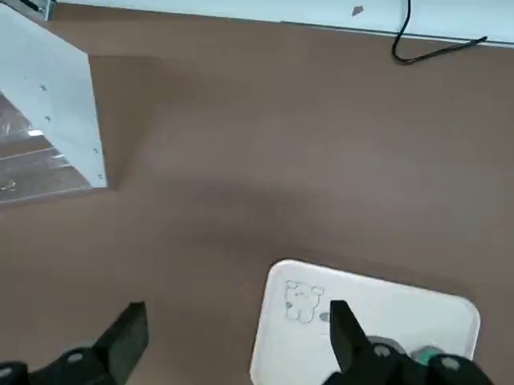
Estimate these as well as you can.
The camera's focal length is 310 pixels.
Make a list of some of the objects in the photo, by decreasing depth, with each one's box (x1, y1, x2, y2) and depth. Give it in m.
clear plastic box: [0, 93, 92, 205], 0.560 m
white rectangular tray: [251, 260, 480, 385], 0.487 m
black cable: [391, 0, 487, 65], 0.438 m

